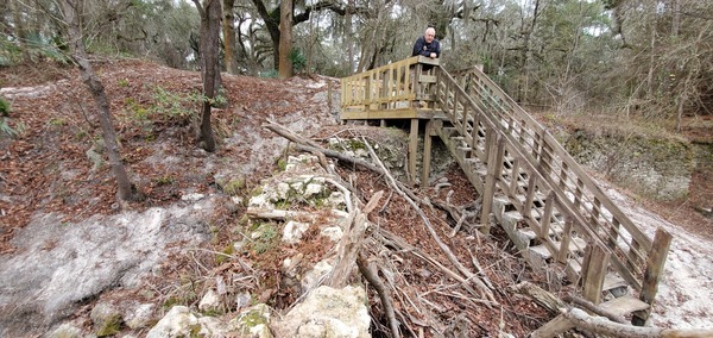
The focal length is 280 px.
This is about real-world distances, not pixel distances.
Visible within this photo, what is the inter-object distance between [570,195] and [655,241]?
4014 millimetres

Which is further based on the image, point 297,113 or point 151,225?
point 297,113

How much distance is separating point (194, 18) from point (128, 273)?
21627mm

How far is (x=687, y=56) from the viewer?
891 cm

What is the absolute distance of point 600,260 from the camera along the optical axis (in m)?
3.30

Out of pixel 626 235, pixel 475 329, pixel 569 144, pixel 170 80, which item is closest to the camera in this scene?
pixel 475 329

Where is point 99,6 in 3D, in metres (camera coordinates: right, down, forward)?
(-7.37, -4.65, 8.16)

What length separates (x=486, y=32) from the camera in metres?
15.4

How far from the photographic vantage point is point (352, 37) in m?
14.9

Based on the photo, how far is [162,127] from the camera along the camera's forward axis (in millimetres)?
5824

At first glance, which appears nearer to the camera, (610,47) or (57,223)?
(57,223)

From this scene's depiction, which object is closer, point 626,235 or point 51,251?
point 51,251

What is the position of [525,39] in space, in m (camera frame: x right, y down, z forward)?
(9.62, -7.33, 16.17)

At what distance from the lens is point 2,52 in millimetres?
3182

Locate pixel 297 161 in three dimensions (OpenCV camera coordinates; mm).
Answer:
(-1007, -132, 4871)

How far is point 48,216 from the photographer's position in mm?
4133

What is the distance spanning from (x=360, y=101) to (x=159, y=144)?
4.43m

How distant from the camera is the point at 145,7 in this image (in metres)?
13.7

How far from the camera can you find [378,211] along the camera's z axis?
4.41m

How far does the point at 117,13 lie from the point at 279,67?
5.76 metres

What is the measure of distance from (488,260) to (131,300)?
182 inches

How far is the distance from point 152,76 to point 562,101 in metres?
16.1

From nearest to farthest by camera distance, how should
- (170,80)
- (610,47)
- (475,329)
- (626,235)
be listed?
(475,329) → (626,235) → (170,80) → (610,47)
